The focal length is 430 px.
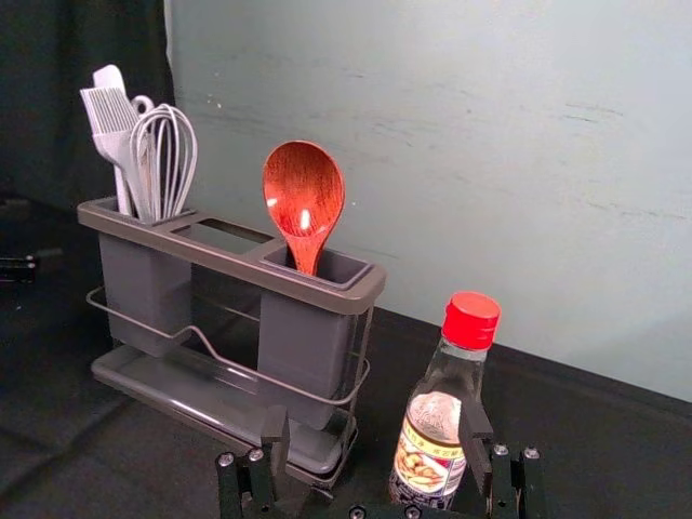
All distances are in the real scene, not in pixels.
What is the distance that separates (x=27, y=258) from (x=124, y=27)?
25.71 inches

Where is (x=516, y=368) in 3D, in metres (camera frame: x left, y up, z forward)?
(-0.194, -0.123, 0.482)

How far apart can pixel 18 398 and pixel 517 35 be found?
0.78 meters

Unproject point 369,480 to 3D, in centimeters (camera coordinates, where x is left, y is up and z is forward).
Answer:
(-1.9, -17.3, 33.2)

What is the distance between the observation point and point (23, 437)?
318 mm

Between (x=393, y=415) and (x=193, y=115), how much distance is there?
0.79 m

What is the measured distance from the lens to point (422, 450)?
0.25m

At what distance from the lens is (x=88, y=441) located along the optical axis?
32.2 centimetres

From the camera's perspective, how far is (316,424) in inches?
11.91

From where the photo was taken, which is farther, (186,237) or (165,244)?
(186,237)

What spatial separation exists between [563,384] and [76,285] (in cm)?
57.8

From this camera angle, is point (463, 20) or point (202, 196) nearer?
point (463, 20)

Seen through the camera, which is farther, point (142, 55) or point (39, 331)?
point (142, 55)

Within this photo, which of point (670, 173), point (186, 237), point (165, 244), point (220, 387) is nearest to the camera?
point (165, 244)

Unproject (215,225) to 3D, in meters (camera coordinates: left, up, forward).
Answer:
(0.100, 0.027, 0.330)

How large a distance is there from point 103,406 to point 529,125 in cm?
70.0

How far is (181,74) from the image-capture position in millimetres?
889

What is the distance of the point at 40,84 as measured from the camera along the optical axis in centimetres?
75.3

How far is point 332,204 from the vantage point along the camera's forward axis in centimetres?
29.1

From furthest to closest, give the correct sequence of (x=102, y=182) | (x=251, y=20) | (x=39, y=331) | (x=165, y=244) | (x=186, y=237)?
(x=102, y=182), (x=251, y=20), (x=39, y=331), (x=186, y=237), (x=165, y=244)

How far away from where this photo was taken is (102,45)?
79.8cm

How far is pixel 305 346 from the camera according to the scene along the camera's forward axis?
0.28 m

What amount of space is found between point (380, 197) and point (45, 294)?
0.56 m
